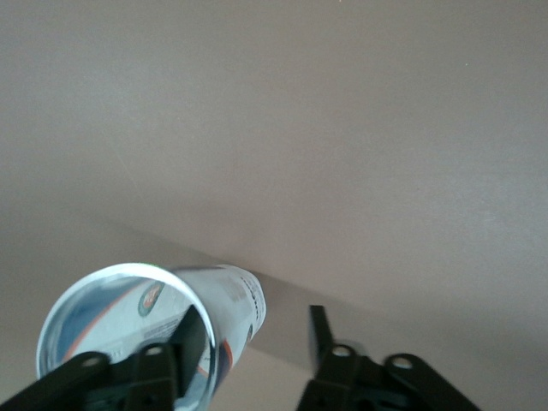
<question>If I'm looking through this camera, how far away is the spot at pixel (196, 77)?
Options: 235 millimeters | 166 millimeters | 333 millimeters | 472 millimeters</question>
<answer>333 millimeters</answer>
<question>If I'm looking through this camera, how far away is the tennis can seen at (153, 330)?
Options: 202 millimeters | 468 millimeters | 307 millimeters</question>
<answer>202 millimeters</answer>
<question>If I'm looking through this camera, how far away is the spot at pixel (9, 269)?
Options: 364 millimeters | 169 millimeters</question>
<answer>364 millimeters</answer>
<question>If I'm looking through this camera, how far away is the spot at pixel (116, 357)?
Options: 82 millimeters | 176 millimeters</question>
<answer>176 millimeters</answer>
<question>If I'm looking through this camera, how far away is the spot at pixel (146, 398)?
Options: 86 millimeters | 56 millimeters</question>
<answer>86 millimeters</answer>
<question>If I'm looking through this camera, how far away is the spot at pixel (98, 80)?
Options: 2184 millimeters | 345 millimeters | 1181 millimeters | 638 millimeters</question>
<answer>345 millimeters</answer>
